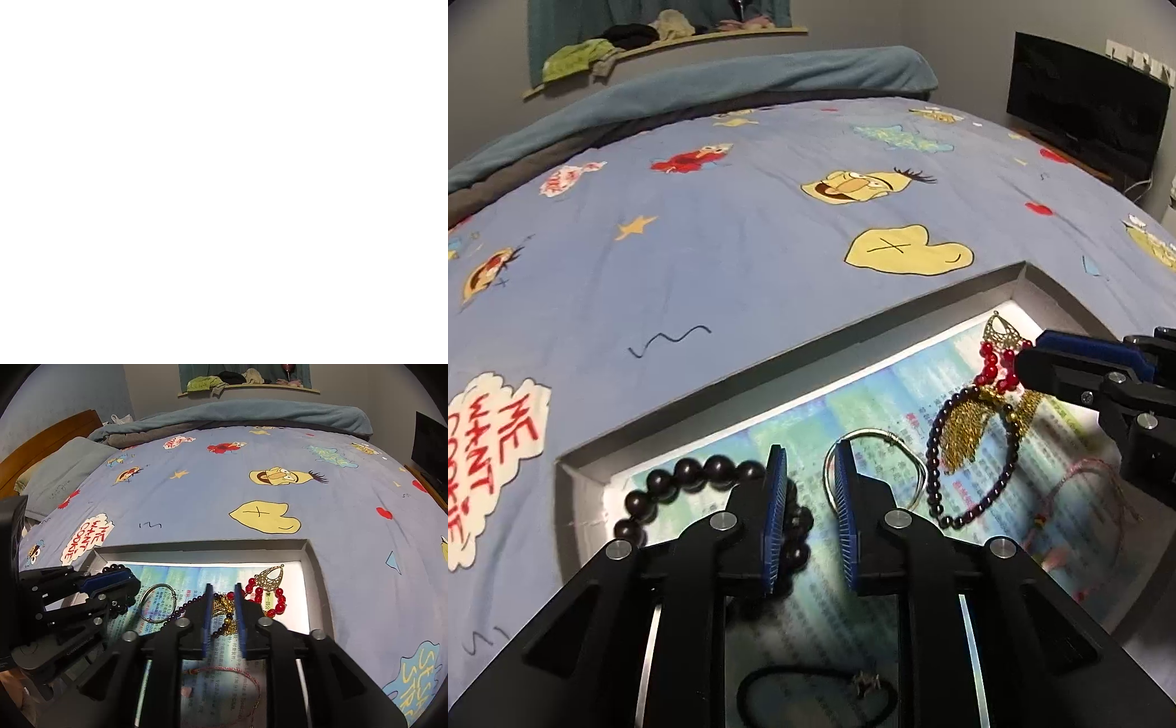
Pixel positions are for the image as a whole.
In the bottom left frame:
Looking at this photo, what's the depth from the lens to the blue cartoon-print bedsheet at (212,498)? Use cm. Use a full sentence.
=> The blue cartoon-print bedsheet at (212,498) sits 28.9 cm from the camera.
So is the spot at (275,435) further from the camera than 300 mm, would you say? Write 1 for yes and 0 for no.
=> 1
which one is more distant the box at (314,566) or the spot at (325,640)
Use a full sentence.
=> In terms of distance to the camera, between the box at (314,566) and the spot at (325,640) the larger belongs to the box at (314,566).
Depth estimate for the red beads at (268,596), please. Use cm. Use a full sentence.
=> The range from the camera to the red beads at (268,596) is 15.5 cm.
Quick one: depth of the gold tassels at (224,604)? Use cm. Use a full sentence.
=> In camera coordinates, the gold tassels at (224,604) has a depth of 15.9 cm.
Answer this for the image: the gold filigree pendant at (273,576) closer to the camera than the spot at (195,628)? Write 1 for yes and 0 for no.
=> 0
